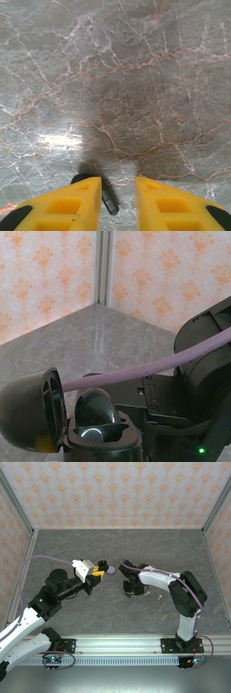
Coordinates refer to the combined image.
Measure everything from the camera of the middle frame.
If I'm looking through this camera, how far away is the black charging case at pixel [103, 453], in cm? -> Its depth is about 6.9cm.
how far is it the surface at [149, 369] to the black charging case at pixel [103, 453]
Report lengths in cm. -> My estimate is 13.2cm.
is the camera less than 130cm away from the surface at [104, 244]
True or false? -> true
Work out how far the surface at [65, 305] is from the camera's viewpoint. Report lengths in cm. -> It's 88.0cm away.
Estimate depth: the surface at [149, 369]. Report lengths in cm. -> I'd estimate 19.9cm.
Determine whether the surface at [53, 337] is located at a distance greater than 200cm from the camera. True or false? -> false
